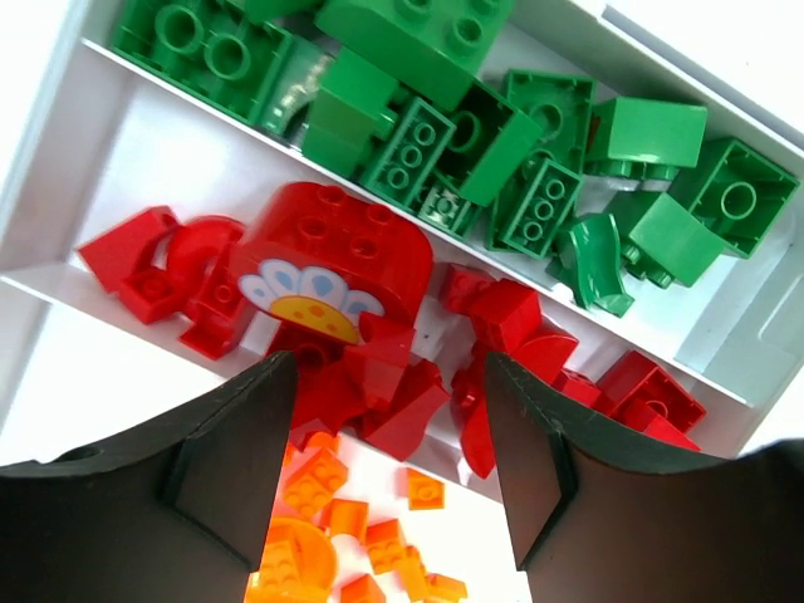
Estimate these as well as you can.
If sunlight bounced off a mirror at the small orange brick at pixel <344, 515> and landed on the green brick at pixel <738, 191>, which way in the frame would the reflected light travel, left or right? -> right
To line the green brick at pixel <738, 191> up horizontally with the small orange brick at pixel <344, 515> in the image, which way should it not slide, right or left? -> right
